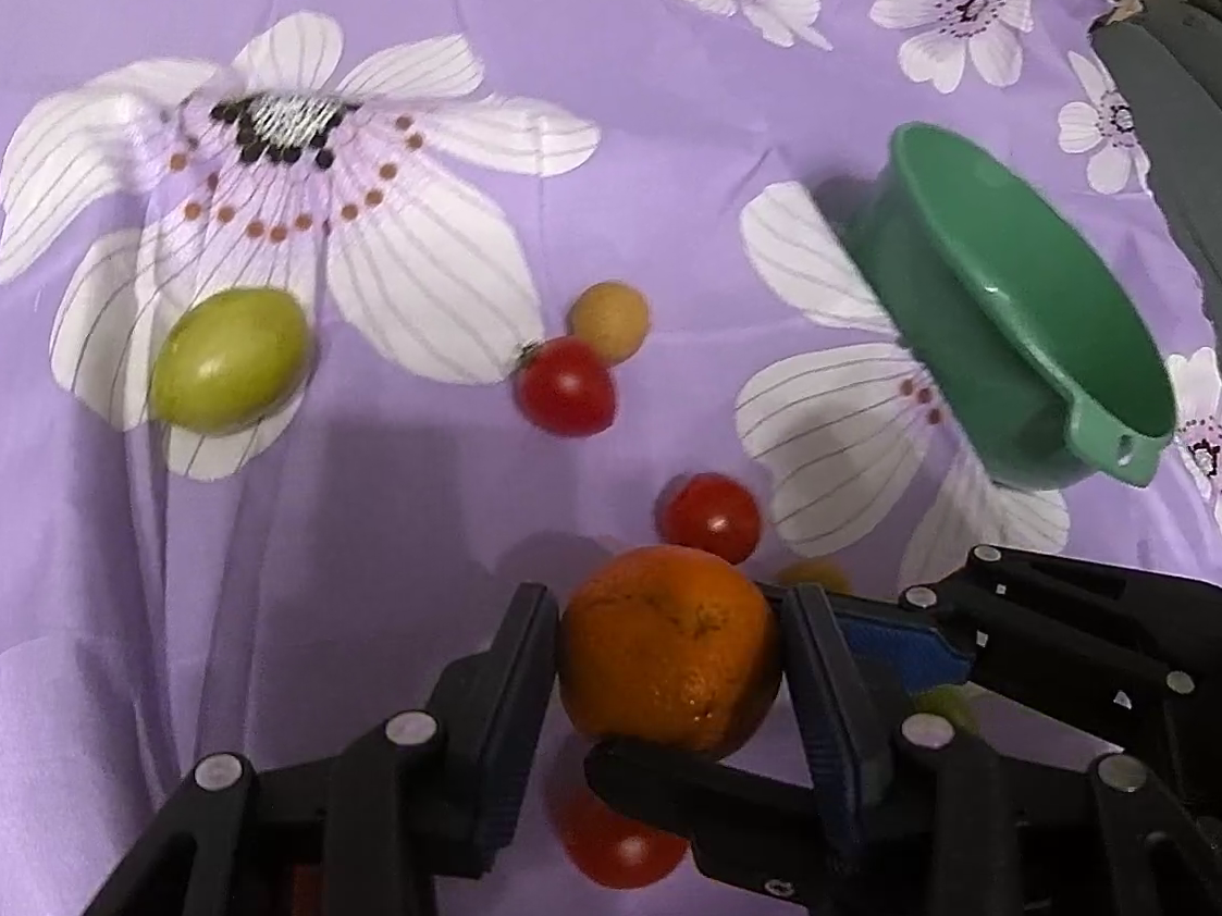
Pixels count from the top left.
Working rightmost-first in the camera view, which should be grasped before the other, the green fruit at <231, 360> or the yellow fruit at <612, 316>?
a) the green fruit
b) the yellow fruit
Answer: b
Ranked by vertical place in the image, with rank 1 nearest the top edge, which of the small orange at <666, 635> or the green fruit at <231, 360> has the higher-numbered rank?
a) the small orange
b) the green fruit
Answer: a
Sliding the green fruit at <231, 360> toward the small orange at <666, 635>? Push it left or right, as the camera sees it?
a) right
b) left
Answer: a
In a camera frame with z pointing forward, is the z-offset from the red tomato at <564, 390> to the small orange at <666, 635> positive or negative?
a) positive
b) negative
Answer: b
